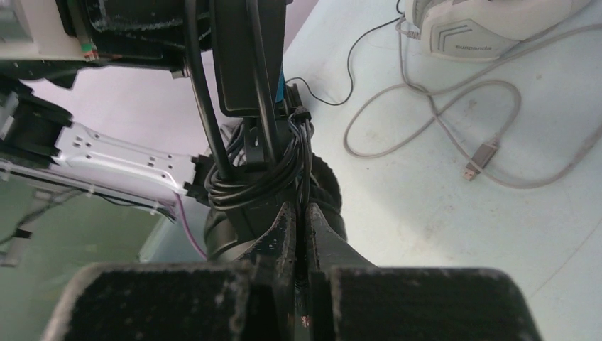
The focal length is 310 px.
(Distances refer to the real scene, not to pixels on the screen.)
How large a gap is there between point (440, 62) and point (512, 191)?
0.704 ft

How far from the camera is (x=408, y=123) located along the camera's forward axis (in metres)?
0.439

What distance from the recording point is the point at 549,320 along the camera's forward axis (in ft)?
0.883

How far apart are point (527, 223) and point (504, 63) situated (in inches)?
7.85

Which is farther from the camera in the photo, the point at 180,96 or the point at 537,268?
the point at 180,96

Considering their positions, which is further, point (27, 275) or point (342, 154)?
point (27, 275)

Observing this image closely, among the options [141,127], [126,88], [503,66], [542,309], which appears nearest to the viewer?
[542,309]

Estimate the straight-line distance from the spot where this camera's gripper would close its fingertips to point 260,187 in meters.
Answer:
0.024

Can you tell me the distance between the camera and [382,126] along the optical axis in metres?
0.472

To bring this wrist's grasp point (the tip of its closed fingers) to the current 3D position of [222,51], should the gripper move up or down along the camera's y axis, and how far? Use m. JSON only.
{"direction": "up", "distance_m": 0.081}

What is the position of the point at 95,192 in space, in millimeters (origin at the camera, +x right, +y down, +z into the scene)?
(-521, 55, 758)

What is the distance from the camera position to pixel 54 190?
0.707 metres

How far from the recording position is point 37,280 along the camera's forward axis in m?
0.819

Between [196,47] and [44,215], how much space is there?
830mm

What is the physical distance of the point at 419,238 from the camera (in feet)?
1.229

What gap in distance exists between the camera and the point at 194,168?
516 mm

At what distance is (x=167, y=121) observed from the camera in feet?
2.571

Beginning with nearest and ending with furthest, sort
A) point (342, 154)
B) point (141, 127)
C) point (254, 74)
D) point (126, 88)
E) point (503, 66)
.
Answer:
1. point (254, 74)
2. point (503, 66)
3. point (342, 154)
4. point (126, 88)
5. point (141, 127)

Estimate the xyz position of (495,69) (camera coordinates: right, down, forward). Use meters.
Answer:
(0.240, -0.126, 0.379)

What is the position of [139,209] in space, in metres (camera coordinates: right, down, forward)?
(-0.470, 0.110, 0.870)

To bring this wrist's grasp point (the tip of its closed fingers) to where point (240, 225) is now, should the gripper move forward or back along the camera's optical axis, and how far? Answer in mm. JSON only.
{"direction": "forward", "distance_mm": 23}

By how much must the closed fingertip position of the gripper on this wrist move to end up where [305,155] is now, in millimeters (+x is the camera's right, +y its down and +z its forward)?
(2, -27, 20)

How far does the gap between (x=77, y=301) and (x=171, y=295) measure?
10mm

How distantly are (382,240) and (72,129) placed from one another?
47.7 centimetres

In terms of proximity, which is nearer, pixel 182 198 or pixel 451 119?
pixel 451 119

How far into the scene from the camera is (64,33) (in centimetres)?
15.1

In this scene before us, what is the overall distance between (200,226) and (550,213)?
0.684m
